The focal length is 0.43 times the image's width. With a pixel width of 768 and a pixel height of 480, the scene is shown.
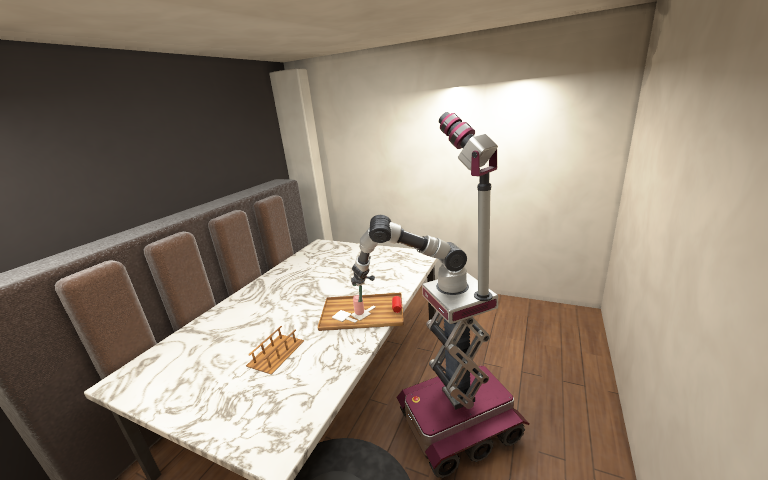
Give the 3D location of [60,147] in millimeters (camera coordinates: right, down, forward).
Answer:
(-1913, -547, 2023)

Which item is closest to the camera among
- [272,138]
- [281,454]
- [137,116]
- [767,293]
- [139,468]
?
[767,293]

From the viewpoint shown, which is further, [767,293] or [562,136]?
[562,136]

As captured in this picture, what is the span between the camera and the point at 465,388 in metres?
1.997

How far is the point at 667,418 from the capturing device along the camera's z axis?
4.980 feet

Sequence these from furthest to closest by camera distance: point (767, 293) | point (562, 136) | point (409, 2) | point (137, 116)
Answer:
point (562, 136), point (137, 116), point (409, 2), point (767, 293)

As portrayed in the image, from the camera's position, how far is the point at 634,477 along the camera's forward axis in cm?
184.5

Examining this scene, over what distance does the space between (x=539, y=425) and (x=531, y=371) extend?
1.554 feet

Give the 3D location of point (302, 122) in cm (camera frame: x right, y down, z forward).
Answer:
(-83.7, -120.7, 351.3)

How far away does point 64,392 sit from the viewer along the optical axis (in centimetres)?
179.7

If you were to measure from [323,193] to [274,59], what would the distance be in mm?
1405

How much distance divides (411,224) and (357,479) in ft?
8.452

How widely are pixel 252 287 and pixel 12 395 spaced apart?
132.1 centimetres

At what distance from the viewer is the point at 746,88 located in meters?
1.140

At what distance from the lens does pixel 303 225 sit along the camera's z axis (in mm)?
3493

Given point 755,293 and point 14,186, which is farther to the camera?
point 14,186

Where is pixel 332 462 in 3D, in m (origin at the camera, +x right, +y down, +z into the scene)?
(-0.237, 1.024, 1.574)

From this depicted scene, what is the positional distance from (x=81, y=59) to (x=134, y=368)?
6.146ft

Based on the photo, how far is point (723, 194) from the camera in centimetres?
122.3

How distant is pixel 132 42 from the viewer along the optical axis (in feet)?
6.898

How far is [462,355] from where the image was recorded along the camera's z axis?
181.2 cm

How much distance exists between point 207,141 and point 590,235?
11.207ft

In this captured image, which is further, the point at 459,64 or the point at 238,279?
the point at 459,64
